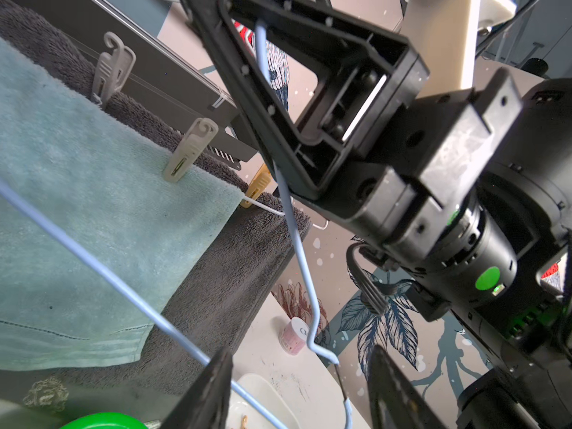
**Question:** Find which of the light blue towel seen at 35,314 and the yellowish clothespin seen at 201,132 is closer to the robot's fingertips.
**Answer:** yellowish clothespin

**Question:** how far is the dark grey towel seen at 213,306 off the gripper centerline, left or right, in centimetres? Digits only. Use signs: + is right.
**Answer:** -11.0

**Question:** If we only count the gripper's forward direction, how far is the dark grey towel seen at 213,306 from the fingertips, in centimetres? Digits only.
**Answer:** 17.2

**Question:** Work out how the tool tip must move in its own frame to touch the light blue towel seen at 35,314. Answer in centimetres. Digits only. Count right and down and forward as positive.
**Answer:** (-25.2, 9.8, 10.9)

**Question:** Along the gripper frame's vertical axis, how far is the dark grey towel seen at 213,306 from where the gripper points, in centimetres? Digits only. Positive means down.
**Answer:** 15.4

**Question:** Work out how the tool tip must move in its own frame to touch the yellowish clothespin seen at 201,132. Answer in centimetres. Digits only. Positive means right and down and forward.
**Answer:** (-7.3, -5.6, 12.9)

